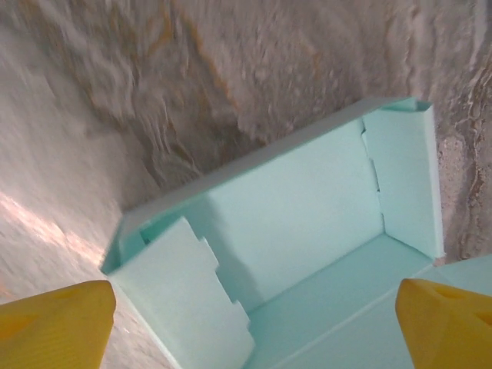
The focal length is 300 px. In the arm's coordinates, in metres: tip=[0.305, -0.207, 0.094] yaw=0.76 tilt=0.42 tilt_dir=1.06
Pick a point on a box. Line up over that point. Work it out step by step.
Box: at (257, 331)
Going straight down, the gripper lands at: (196, 207)
Gap right in the image ≈ 0.028 m
Gap up in the image ≈ -0.082 m
Image right, in the arm's axes = (cos(yaw), sin(yaw)) = (cos(0.76), sin(0.76)) = (0.725, 0.689)
Image up, in the arm's axes = (-sin(yaw), cos(yaw)) = (-0.689, 0.725)
Move = gap right × image right + gap up × image up = 0.028 × (0.725, 0.689) + (-0.082) × (-0.689, 0.725) = (0.077, -0.040) m
New position = tip + move = (0.305, -0.207) + (0.077, -0.040) = (0.382, -0.247) m
Distance to move = √(0.077² + (-0.040)²) = 0.087 m
Already lined up (within 0.02 m)? 0.087 ≥ 0.02, so no
